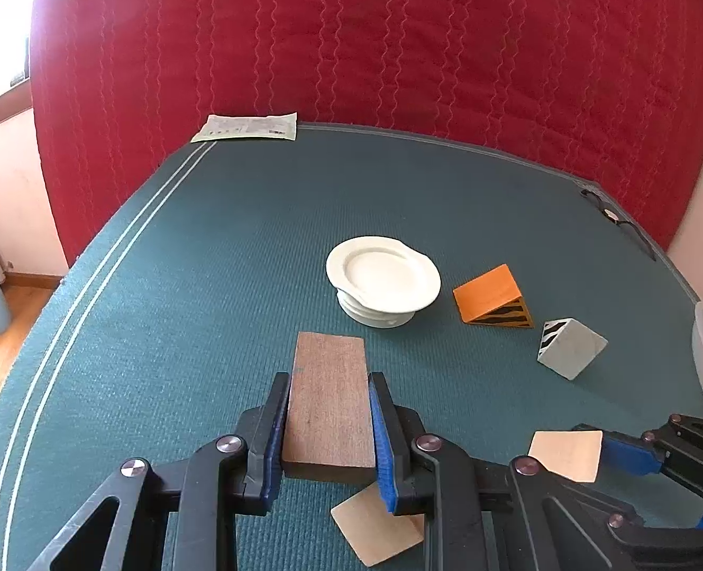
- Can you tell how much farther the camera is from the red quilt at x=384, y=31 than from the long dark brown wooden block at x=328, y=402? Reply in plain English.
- The depth offset of the red quilt at x=384, y=31 relative to the long dark brown wooden block at x=328, y=402 is 291 mm.
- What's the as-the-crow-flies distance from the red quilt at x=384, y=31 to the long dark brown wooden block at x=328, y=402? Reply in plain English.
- Going straight from the red quilt at x=384, y=31 to the long dark brown wooden block at x=328, y=402 covers 527 mm.
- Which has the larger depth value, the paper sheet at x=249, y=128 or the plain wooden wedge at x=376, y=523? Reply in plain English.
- For the paper sheet at x=249, y=128 versus the plain wooden wedge at x=376, y=523, the deeper object is the paper sheet.
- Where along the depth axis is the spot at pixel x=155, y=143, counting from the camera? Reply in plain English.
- The range from the camera to the spot at pixel x=155, y=143 is 464 mm.
